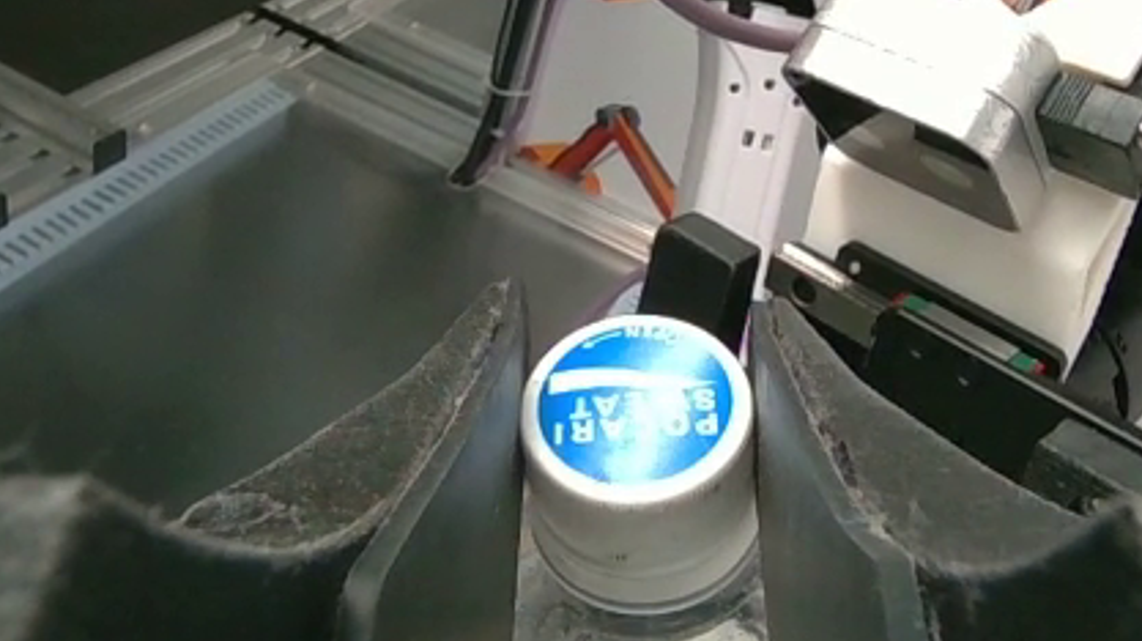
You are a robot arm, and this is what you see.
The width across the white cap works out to 26 millimetres.
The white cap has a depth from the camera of 125 millimetres.
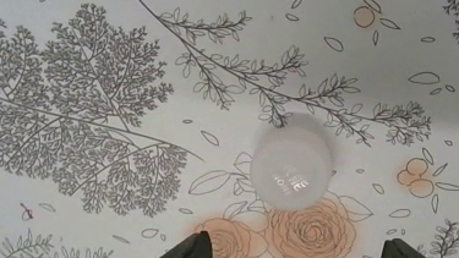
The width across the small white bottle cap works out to 32 millimetres.
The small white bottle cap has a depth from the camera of 192 millimetres.
